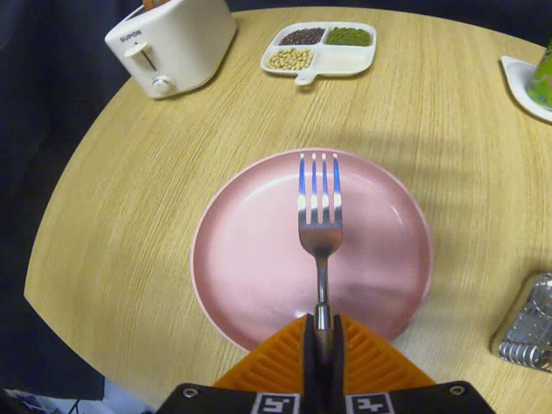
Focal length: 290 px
**Question:** What's the depth to the round pink plate located at [248, 252], in inches?
**Answer:** 10.1 inches

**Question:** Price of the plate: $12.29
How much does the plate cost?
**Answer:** $12.29

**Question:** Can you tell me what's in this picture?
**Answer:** A gripper with orange fingers holds a metal fork over a pink plate on a wooden table, with a white toaster and a divided dish of beans or grains farther back.

**Question:** whether point [550, 288] is farther from the viewer than point [372, 84]
**Answer:** No

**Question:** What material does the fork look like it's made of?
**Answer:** It looks like it's made of shiny metal.

**Question:** Is the white toaster located at [173, 39] at a shallower depth than point [501, 164]?
**Answer:** No

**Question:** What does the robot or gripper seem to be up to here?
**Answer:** Handling a fork over a plate

**Question:** Can you measure the round pink plate located at [248, 252] to the white toaster located at [173, 39], in inches?
**Answer:** 12.2 inches

